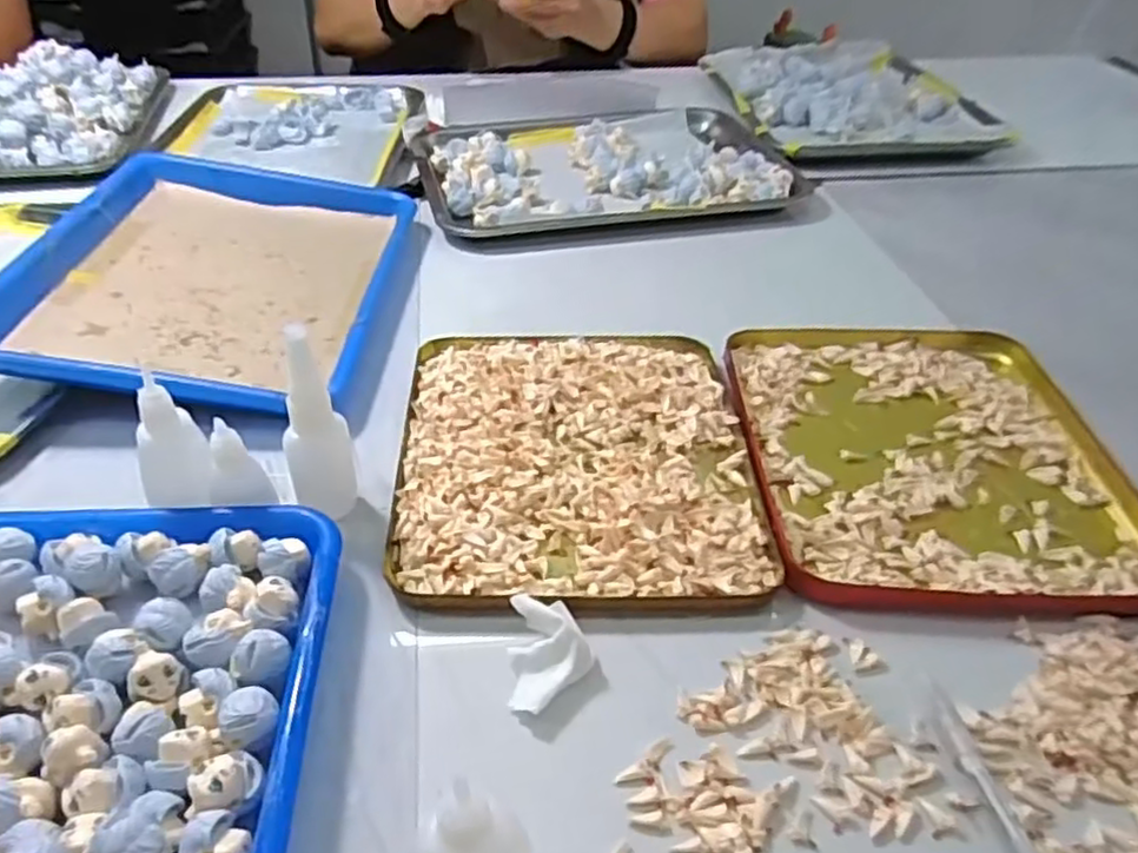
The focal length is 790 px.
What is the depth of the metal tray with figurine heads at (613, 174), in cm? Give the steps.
Opposite edges: (424, 190), (789, 161)
Physical size ≈ 36.4 cm
Apparent size = √((789 − 424)² + (190 − 161)²) = 366 px
Depth = focal length × physical size / apparent size = 790 × 36.4 / 366 = 78.6 cm
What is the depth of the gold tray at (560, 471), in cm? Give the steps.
Opposite edges: (384, 549), (776, 549)
Physical size ≈ 23.1 cm
Apparent size = 776 − 384 = 392 px
Depth = focal length × physical size / apparent size = 790 × 23.1 / 392 = 46.6 cm
